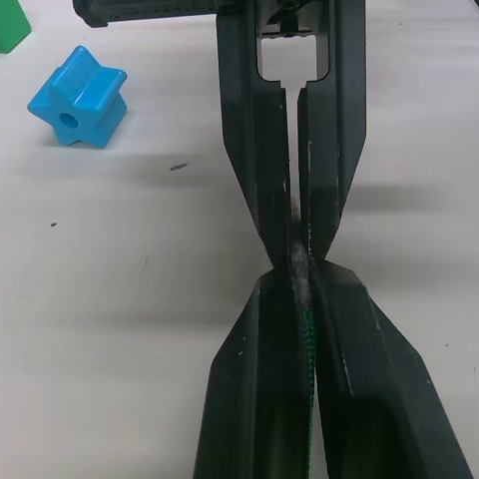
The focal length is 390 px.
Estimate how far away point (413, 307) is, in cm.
11.6
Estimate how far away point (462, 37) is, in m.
0.22
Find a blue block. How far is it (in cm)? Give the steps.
Location: (81, 102)
Endpoints: (56, 138), (111, 68)
Size in the image = √((111 − 56)² + (138 − 68)²) = 89 px
Actual size ≈ 3.7 cm
Depth = focal length × actual size / size in the image = 390 × 3.7 / 89 = 16.2 cm
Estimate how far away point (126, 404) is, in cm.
10.1
